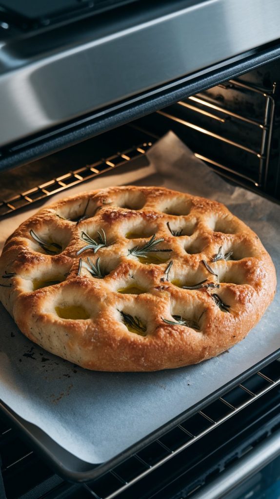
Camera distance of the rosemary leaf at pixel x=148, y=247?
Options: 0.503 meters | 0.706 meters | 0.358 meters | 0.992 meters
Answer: 0.992 meters
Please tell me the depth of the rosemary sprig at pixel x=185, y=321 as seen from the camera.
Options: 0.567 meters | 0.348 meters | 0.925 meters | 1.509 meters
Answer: 0.925 meters
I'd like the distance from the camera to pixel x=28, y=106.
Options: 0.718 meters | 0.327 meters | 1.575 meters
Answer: 0.718 meters
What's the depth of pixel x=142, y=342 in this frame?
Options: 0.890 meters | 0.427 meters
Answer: 0.890 meters
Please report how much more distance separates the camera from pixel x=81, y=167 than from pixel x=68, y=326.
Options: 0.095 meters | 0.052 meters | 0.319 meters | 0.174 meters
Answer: 0.319 meters
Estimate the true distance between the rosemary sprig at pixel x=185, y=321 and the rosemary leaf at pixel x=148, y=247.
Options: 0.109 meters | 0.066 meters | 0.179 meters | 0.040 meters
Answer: 0.109 meters
